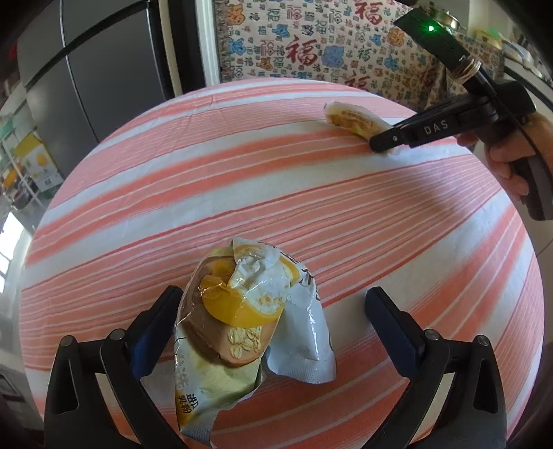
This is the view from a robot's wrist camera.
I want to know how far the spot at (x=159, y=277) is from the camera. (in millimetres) 112 millimetres or so.
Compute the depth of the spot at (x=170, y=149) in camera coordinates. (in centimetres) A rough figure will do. Maybe 19 centimetres.
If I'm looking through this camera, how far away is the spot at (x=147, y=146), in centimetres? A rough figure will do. The camera is 20 centimetres from the spot at (x=147, y=146).
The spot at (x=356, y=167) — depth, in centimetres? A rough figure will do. The spot at (x=356, y=167) sits about 17 centimetres away.
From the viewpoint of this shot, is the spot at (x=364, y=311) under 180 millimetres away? Yes
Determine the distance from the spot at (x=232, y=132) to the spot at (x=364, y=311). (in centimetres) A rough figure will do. My estimate is 20 centimetres.
